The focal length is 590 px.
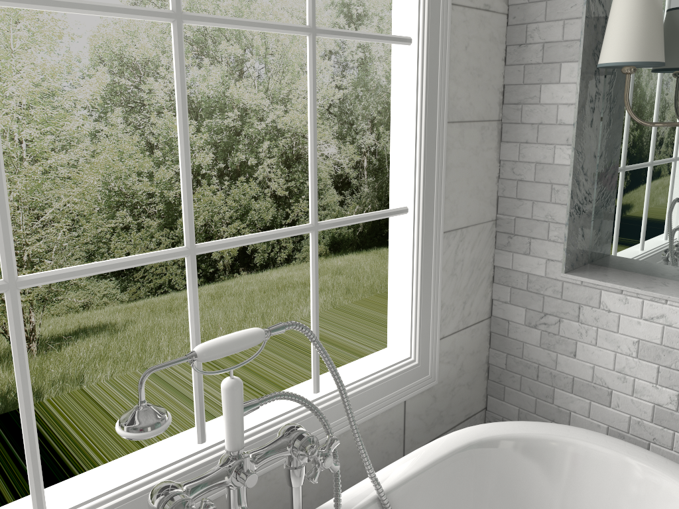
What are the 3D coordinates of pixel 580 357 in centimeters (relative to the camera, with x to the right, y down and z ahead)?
(83, 44, 203)

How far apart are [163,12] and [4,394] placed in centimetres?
595

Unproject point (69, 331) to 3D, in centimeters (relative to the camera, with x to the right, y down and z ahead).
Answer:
(-288, 108, 627)

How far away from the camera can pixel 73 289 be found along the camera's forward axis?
6.22m

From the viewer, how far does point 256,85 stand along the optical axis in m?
7.40

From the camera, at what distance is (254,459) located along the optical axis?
1.33m

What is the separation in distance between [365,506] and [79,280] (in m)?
5.56

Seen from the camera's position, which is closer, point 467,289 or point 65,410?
point 467,289

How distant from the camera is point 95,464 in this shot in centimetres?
509

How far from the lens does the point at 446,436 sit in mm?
1778

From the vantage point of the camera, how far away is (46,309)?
19.9 ft

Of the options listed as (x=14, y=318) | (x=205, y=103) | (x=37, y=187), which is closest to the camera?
(x=14, y=318)

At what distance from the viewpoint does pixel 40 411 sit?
19.6 ft

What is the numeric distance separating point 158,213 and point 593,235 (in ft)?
18.1

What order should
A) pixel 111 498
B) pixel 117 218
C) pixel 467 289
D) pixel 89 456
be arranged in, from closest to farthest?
pixel 111 498
pixel 467 289
pixel 89 456
pixel 117 218

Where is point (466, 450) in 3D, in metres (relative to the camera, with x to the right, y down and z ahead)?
(0.37, 0.65, 1.73)

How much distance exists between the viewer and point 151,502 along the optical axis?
3.90 ft

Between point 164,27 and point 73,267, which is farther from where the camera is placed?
point 164,27

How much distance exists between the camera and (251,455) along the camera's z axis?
1.34 metres

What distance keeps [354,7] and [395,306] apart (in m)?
7.17

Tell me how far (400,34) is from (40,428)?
5531 millimetres

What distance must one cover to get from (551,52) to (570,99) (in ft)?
0.57

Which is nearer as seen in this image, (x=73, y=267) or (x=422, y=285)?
(x=73, y=267)
